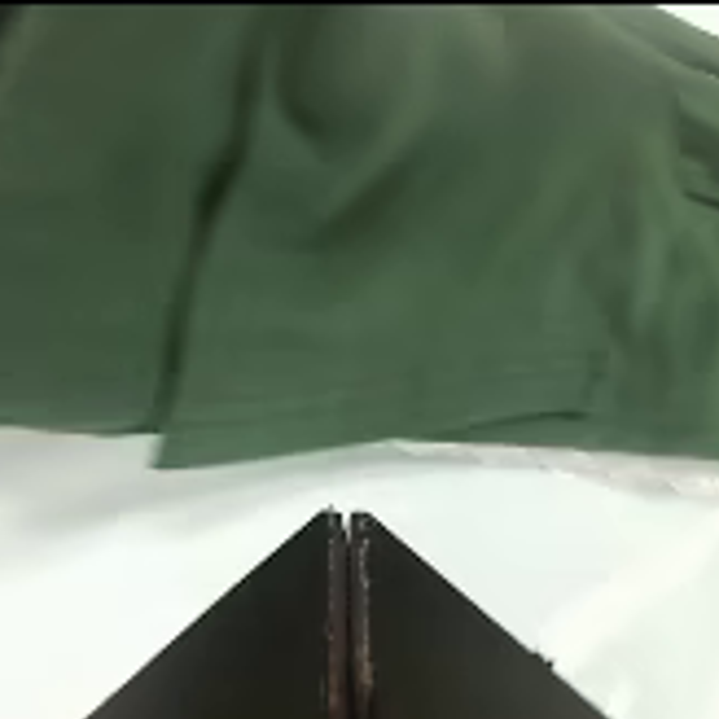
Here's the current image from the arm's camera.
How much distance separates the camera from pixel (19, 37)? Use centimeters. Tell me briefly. Close to 25.1 centimeters.
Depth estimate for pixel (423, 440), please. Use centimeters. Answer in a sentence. Pixel (423, 440) sits about 34.5 centimeters away.
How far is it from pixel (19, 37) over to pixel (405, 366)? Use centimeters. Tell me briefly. Somewhere around 14.1 centimeters.
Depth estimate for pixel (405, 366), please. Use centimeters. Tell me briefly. 32.1 centimeters or so.
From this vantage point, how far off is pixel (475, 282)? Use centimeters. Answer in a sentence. It's about 33.1 centimeters away.
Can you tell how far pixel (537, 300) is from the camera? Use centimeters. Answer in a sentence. I'd say 34.6 centimeters.
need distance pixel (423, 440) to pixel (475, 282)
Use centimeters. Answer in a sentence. I'd say 5.5 centimeters.
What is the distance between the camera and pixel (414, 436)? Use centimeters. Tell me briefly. About 33.5 centimeters from the camera.
